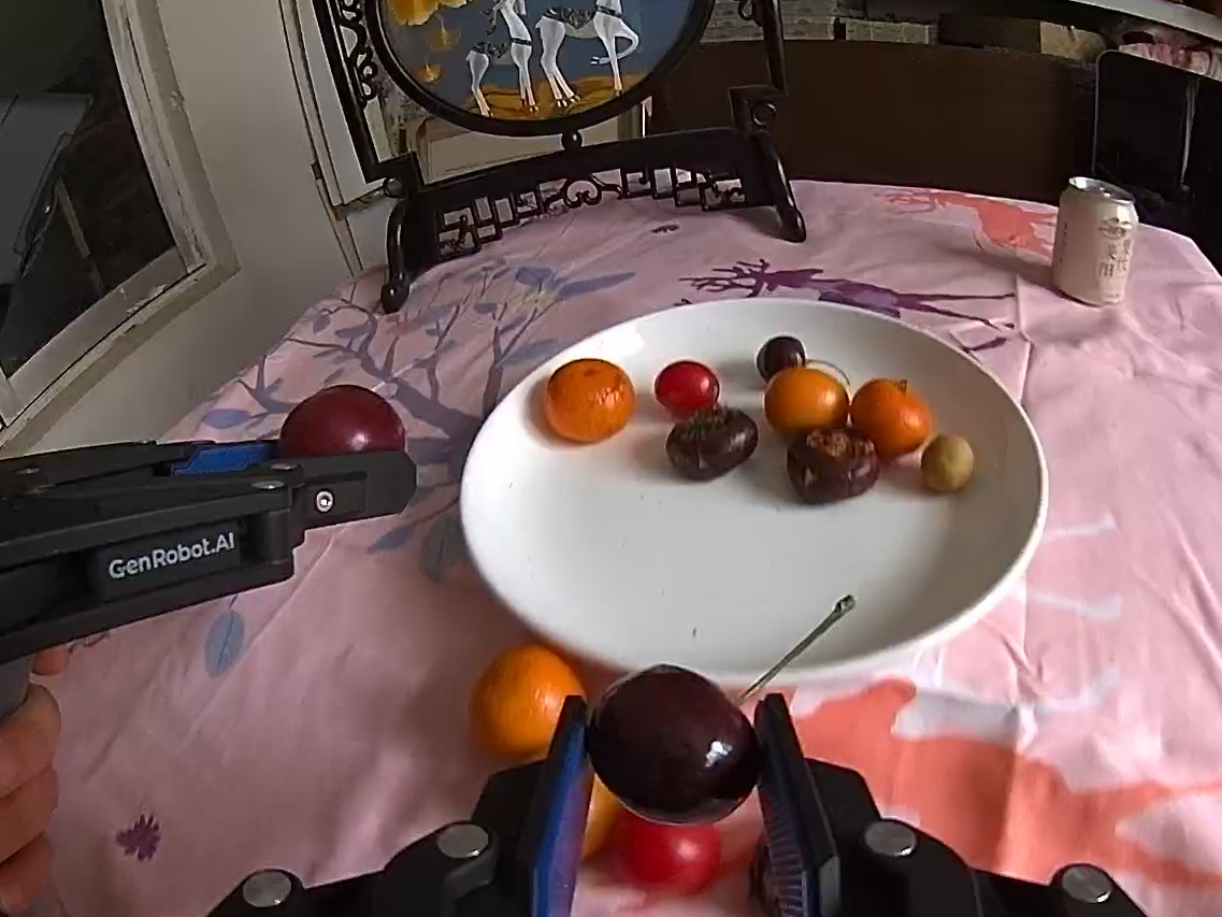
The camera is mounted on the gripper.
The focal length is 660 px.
1. How much jaw opening does the dark cherry @ (671, 746) require?
3.0 centimetres
2. From where this photo was taken, how far away is the can?
35.9 centimetres
